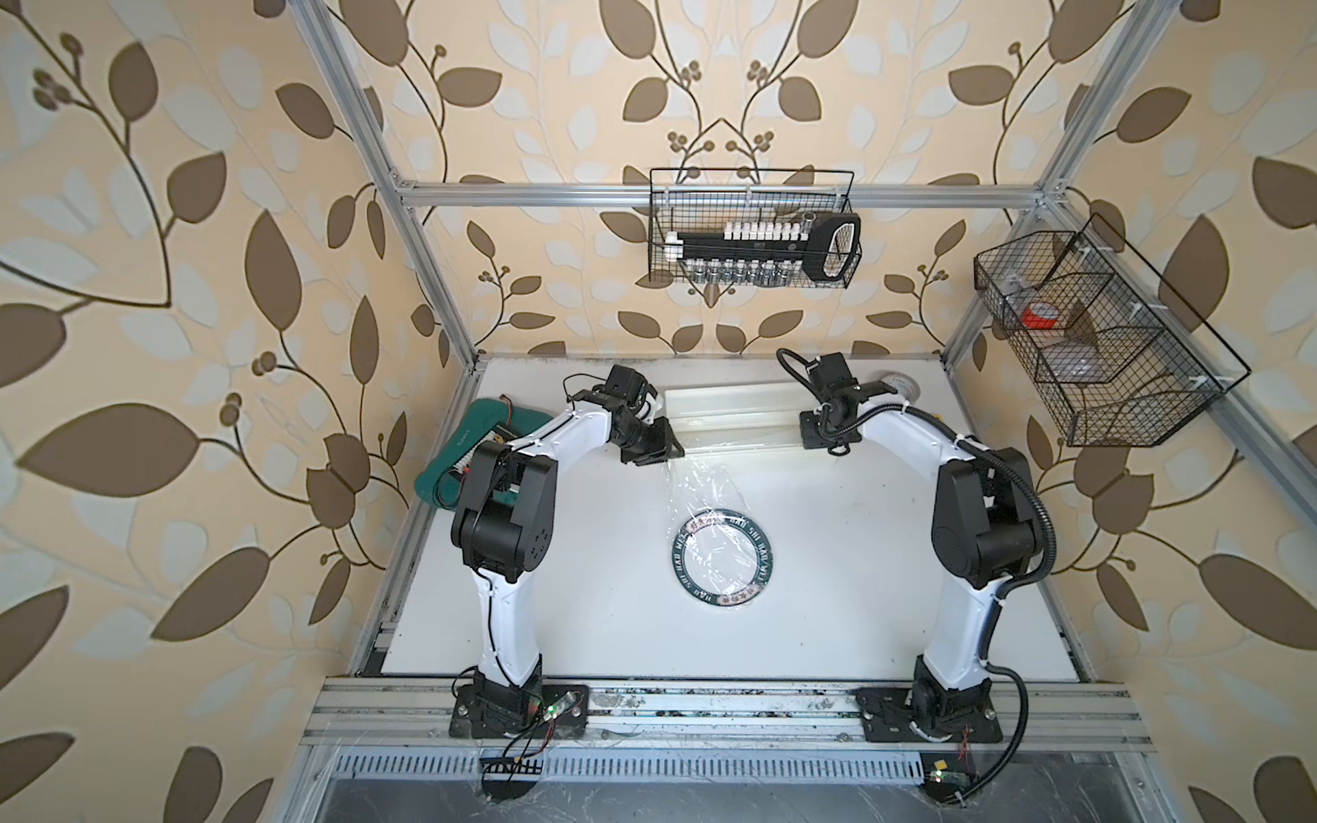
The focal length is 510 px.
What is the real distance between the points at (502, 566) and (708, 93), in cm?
77.2
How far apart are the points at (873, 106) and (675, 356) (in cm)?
66.0
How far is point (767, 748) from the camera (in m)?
0.730
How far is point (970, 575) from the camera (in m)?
0.529
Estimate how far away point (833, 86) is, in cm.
80.6
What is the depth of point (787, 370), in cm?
81.2
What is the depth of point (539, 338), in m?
1.234
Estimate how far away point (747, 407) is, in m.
1.023
